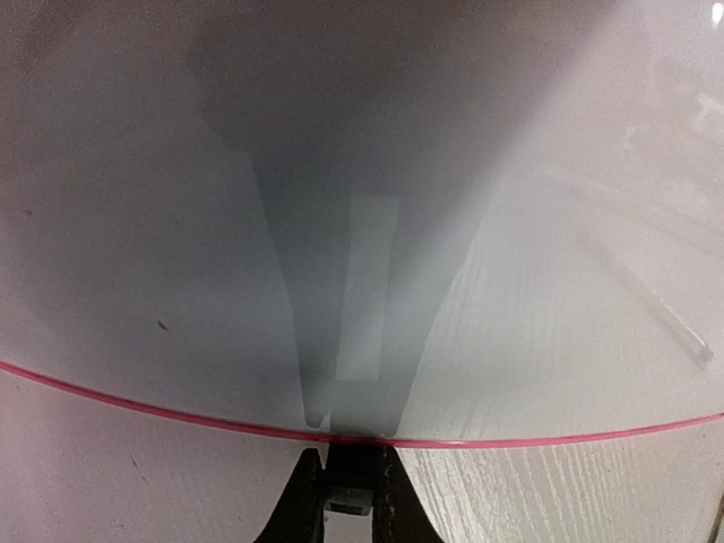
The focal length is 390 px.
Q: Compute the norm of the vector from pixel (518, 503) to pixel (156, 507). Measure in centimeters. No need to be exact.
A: 12
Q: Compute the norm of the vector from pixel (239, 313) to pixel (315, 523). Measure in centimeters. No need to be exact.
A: 6
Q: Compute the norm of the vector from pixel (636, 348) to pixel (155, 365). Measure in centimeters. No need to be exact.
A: 17
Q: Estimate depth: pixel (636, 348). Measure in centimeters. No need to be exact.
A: 12
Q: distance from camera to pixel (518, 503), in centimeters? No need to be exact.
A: 11
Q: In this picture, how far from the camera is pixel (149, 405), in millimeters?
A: 103
